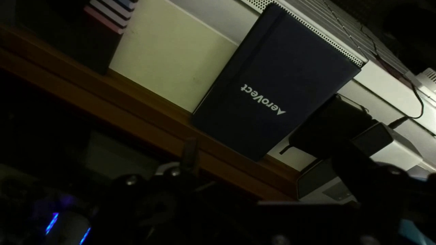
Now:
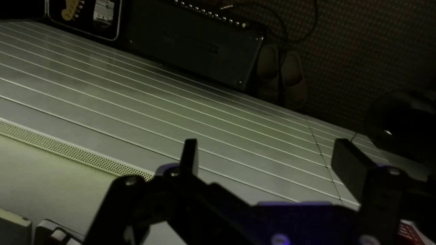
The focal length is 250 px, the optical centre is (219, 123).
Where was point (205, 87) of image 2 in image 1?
out of view
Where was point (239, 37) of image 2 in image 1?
out of view
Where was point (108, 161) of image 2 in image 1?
out of view
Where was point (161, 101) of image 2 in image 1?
out of view
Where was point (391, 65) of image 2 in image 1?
out of view
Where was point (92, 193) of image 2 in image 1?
out of view
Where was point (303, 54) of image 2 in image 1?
out of view
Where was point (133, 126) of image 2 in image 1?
out of view
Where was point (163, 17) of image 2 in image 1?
out of view
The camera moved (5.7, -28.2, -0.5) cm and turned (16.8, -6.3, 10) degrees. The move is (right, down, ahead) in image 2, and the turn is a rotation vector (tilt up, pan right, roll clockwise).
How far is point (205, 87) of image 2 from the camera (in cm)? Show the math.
Same point in image 1: out of view, so can't triangulate
Estimated depth: about 104.8 cm
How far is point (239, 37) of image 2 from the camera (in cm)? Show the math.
Same point in image 1: out of view, so can't triangulate
Estimated depth: about 82.8 cm
